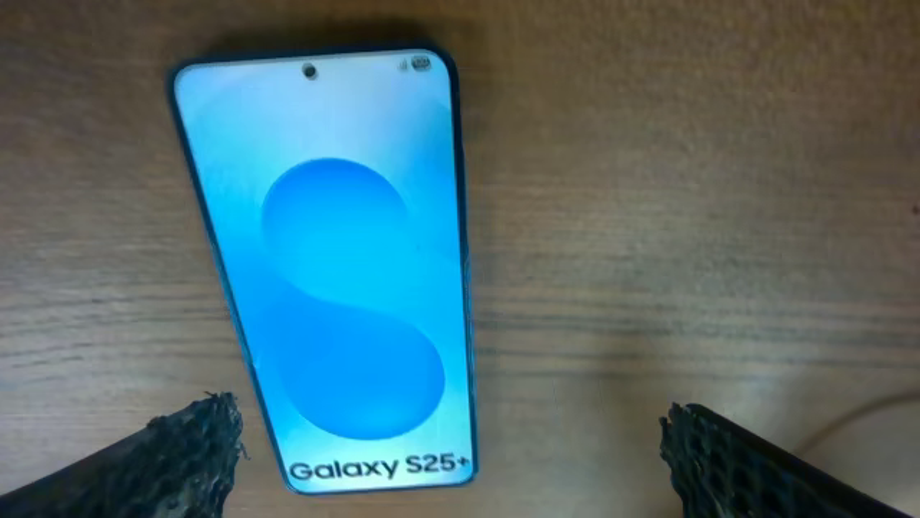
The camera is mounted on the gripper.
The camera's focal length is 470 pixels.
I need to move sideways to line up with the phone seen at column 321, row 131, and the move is 36 mm to the left.
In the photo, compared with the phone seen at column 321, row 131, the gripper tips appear lower.
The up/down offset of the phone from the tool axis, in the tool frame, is 48 mm up.
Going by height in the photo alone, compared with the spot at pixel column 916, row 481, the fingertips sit higher.
